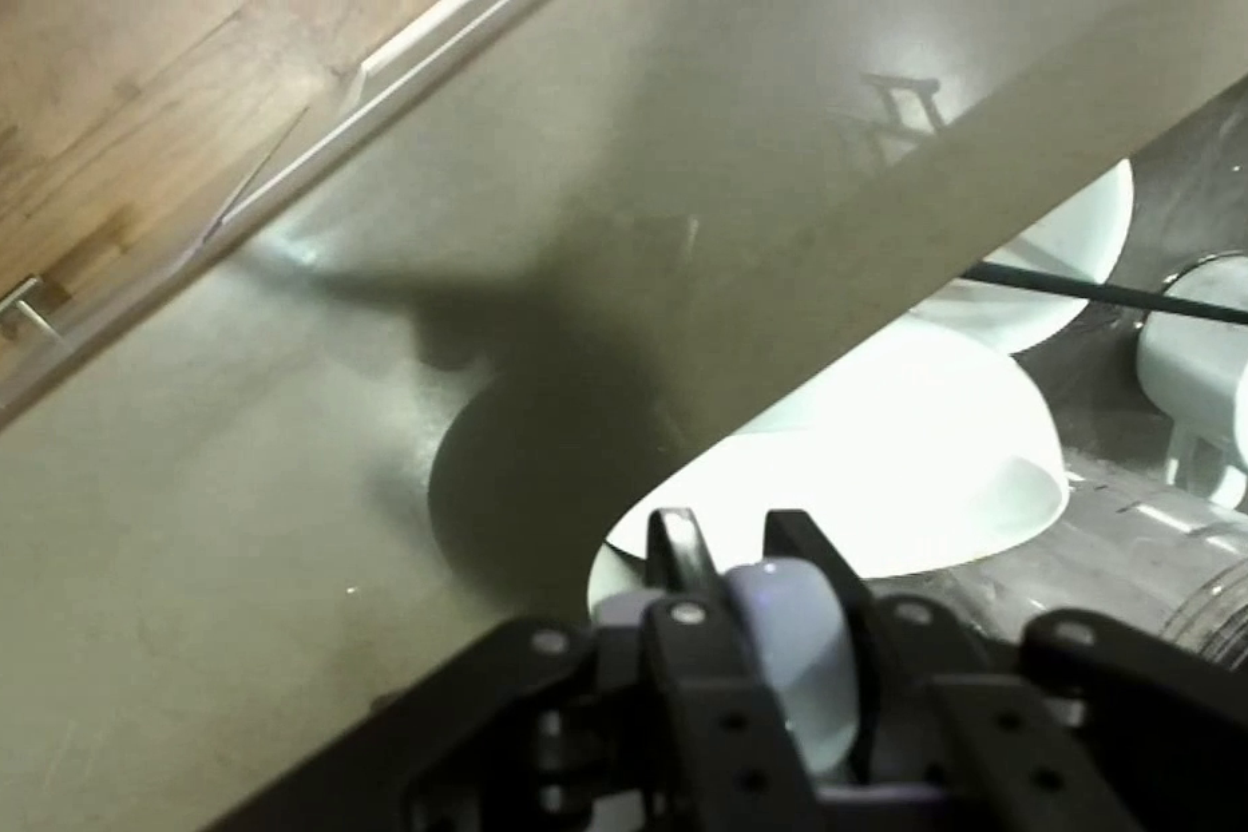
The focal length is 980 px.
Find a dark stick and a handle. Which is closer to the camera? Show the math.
Dark stick: at (1002, 276), depth ≈ 33.2 cm
Handle: at (1221, 479), depth ≈ 41.0 cm
Comparison: 33.2 < 41.0
Closer: dark stick
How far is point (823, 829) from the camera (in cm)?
8.1
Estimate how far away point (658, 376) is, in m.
0.206
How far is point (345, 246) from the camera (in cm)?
18.5
